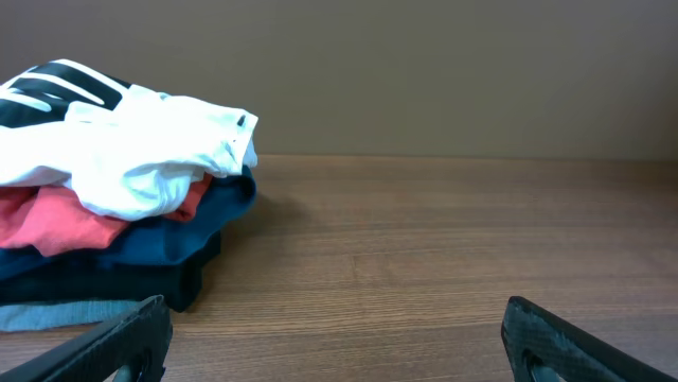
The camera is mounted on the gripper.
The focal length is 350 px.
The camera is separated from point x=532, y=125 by 25.7 inches.
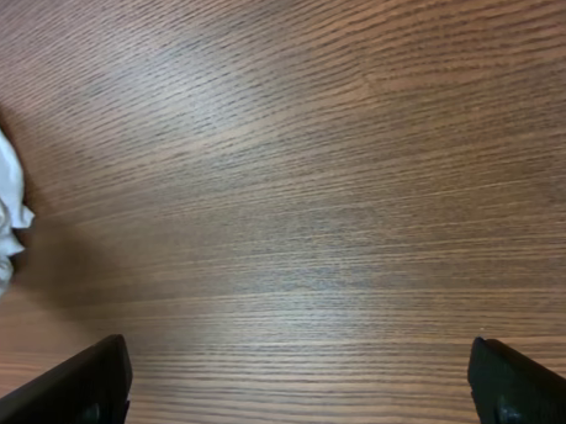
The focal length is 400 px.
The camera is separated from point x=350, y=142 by 7.0 inches.
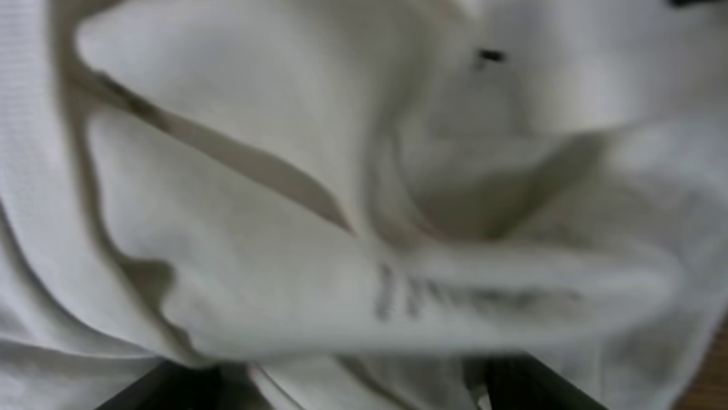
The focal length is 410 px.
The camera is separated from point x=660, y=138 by 3.0 inches.
